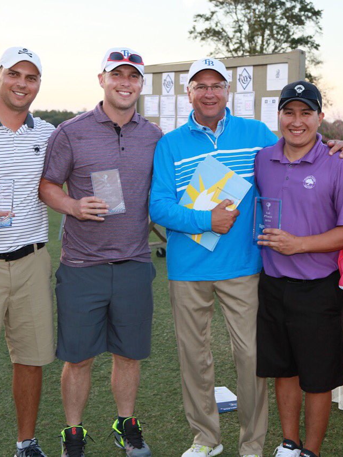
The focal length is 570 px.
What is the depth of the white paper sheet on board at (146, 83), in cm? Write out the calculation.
Endpoints: (147, 73), (146, 94)
Physical span ≈ 32.1 cm
Apparent span = √((147 - 146)² + (94 - 73)²) = 21 px
Depth = focal length × physical span / apparent span = 570 × 32.1 / 21 = 871.3 cm
